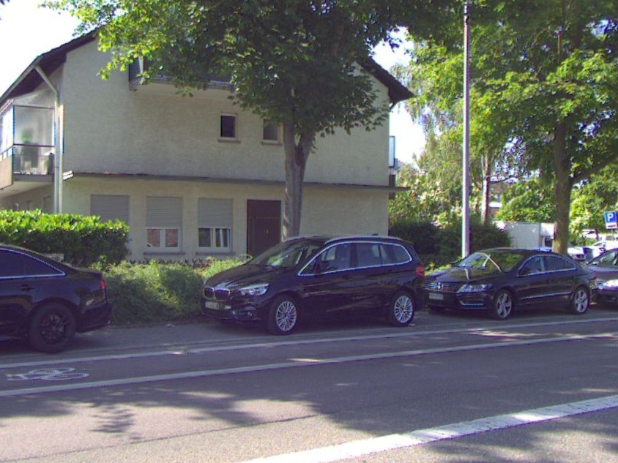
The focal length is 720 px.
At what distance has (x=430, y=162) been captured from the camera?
3318cm

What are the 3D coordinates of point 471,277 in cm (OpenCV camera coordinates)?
(324, 92, 1580)

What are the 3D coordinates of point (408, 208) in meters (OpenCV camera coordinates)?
(4.35, -1.01, 34.43)

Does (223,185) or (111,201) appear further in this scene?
(223,185)

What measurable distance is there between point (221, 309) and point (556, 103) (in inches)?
504

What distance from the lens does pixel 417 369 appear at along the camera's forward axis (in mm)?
8275

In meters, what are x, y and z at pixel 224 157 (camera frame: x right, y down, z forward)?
(-2.82, -2.36, 23.72)

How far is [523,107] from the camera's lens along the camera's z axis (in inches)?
831

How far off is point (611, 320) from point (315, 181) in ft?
37.0

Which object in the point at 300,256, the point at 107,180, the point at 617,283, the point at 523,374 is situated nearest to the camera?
the point at 523,374

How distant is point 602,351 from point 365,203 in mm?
16886

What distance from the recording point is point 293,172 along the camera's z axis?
16.1 m

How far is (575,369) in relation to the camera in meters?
8.63

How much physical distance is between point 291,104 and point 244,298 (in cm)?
502

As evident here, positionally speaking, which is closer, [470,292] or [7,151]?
[470,292]

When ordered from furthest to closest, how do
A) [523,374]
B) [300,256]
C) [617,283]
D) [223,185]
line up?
[223,185] > [617,283] > [300,256] > [523,374]

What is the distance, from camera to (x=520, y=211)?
64.9m

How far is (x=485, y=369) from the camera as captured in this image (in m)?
8.41

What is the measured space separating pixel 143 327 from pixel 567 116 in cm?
1475

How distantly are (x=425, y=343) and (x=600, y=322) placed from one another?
204 inches

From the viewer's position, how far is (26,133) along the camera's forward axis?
24.2 m

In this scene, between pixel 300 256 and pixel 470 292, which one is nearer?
pixel 300 256

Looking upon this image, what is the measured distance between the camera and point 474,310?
16219 millimetres
